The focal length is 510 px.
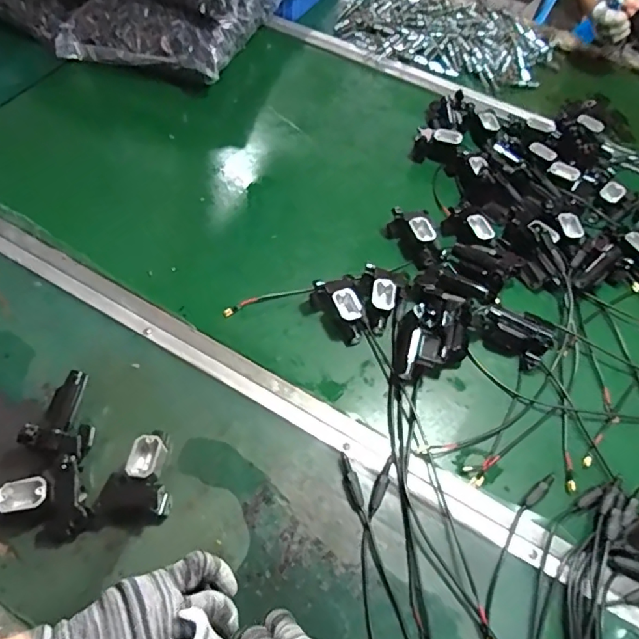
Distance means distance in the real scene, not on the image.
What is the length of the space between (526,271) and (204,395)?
43.4 cm

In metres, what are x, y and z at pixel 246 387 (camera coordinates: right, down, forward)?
(-0.079, 0.074, 0.555)

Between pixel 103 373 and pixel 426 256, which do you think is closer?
pixel 103 373

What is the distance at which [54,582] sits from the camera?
44.3cm

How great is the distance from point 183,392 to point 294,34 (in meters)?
0.758

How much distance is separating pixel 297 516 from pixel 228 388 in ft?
0.495

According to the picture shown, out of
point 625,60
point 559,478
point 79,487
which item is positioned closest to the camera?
point 79,487

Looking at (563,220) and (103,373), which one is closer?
(103,373)

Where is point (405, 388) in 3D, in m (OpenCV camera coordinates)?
(0.096, 0.077, 0.572)

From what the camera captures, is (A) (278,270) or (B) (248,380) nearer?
(B) (248,380)

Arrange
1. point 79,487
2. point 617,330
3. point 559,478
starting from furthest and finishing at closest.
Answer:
point 617,330 > point 559,478 > point 79,487

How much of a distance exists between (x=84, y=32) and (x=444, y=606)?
3.107ft

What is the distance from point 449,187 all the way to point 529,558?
524 millimetres

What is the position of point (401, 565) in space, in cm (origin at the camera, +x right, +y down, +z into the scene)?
(7.5, 22.7, 47.1)

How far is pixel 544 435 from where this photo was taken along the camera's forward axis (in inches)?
21.85

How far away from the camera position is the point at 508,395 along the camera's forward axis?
22.74 inches

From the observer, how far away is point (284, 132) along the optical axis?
811mm

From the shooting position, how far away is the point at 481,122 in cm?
81.2

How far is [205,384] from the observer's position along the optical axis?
1.819 ft

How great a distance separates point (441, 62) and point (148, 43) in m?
0.510

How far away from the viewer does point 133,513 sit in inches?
18.51

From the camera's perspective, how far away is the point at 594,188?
747 mm

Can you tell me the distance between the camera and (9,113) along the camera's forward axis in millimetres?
805
